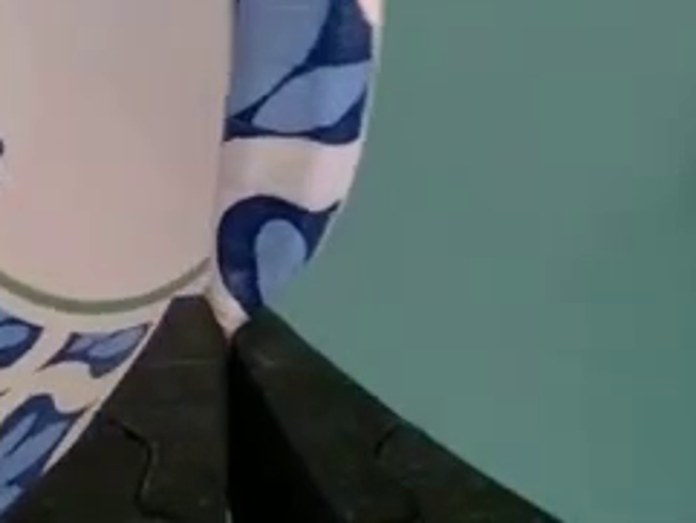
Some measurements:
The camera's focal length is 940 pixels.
farther from camera (pixel (619, 284) vs pixel (272, 157)): pixel (619, 284)
camera-nearest of pixel (570, 119) and pixel (264, 226): pixel (264, 226)
pixel (576, 287) distance to camera (centimeters): 30.1
